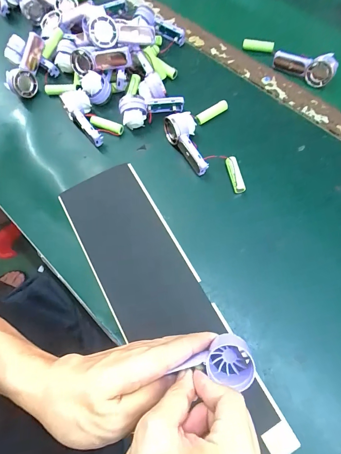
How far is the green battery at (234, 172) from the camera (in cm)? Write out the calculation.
Opposite edges: (229, 156), (241, 193)
Actual size ≈ 5.2 cm
Size in the image = √((241 − 229)² + (193 − 156)²) = 39 px
Focal length ≈ 290 px
Depth = focal length × actual size ÷ size in the image = 290 × 5.2 ÷ 39 = 38.7 cm
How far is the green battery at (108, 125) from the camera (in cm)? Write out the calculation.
Opposite edges: (89, 119), (123, 131)
Actual size ≈ 5.4 cm
Size in the image = √((123 − 89)² + (131 − 119)²) = 36 px
Depth = focal length × actual size ÷ size in the image = 290 × 5.4 ÷ 36 = 43.5 cm
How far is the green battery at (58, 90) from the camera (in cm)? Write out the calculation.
Opposite edges: (44, 90), (75, 89)
Actual size ≈ 5.0 cm
Size in the image = √((75 − 44)² + (90 − 89)²) = 31 px
Depth = focal length × actual size ÷ size in the image = 290 × 5.0 ÷ 31 = 46.8 cm
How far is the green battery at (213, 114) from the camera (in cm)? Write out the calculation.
Opposite edges: (196, 121), (227, 103)
Actual size ≈ 5.4 cm
Size in the image = √((227 − 196)² + (121 − 103)²) = 36 px
Depth = focal length × actual size ÷ size in the image = 290 × 5.4 ÷ 36 = 43.5 cm
